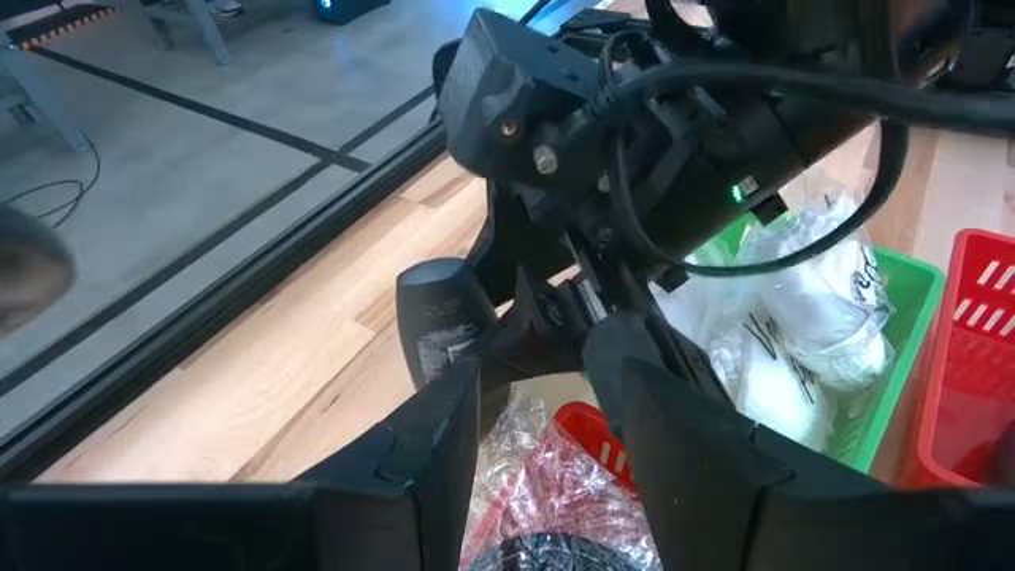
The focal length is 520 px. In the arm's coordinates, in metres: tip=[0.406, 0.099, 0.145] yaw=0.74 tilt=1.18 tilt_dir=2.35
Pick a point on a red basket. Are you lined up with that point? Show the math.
Red basket: pixel (968, 410)
Going straight down, the gripper lands at: (566, 523)
Error right in the image ≈ 0.202 m
Error up in the image ≈ 0.078 m
Image right, in the arm's axes = (cos(yaw), sin(yaw)) = (cos(0.74), sin(0.74)) = (0.738, 0.674)
Image up, in the arm's axes = (-sin(yaw), cos(yaw)) = (-0.674, 0.738)
Move = error right × image right + error up × image up = 0.202 × (0.738, 0.674) + 0.078 × (-0.674, 0.738) = (0.097, 0.194) m
New position = tip + move = (0.406, 0.099) + (0.097, 0.194) = (0.503, 0.293) m
Distance to move = √(0.097² + 0.194²) = 0.217 m
Lined up (within 0.02 m)? 0.217 ≥ 0.02, so no
